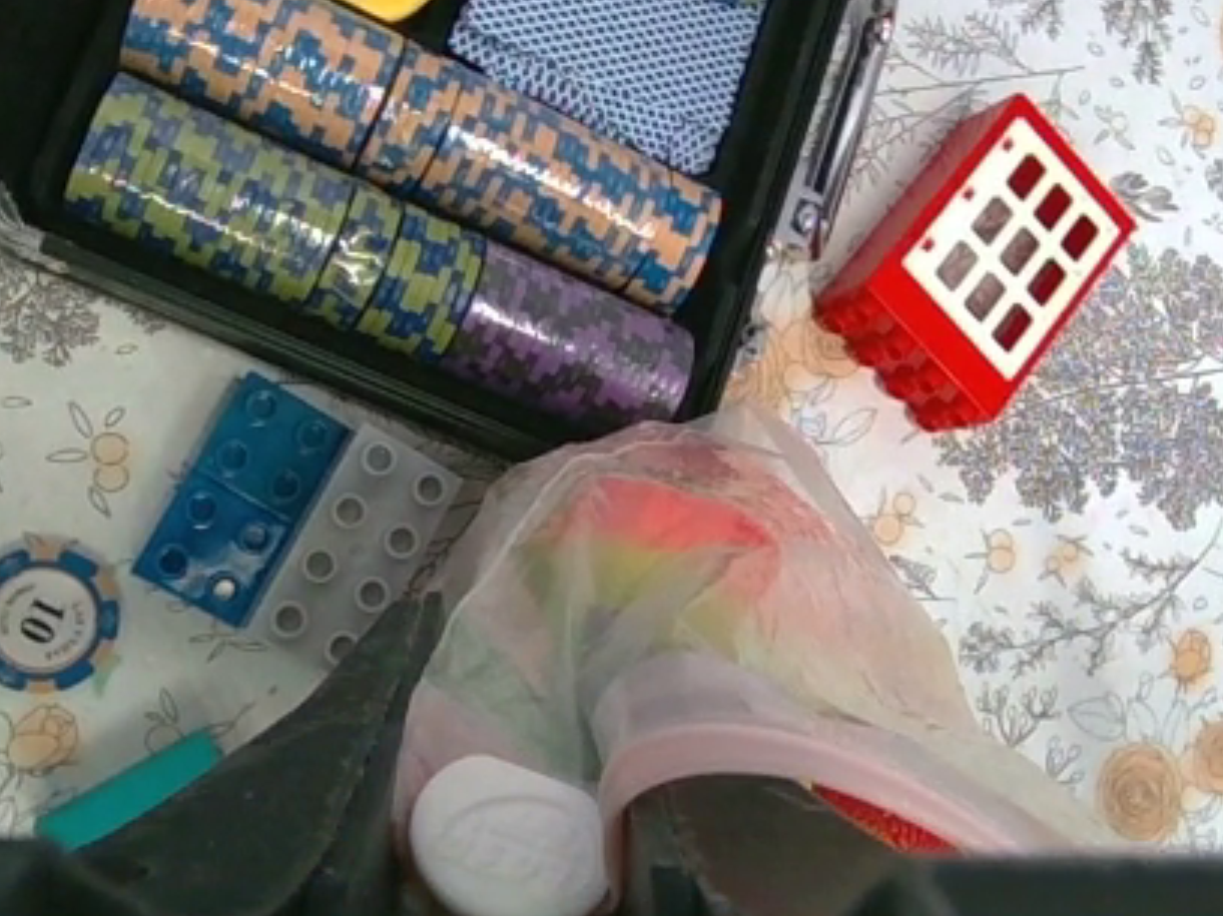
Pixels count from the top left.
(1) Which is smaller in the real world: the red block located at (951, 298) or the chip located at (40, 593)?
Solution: The chip
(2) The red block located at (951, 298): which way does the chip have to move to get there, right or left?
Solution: Right
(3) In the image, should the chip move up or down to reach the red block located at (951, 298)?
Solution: Up
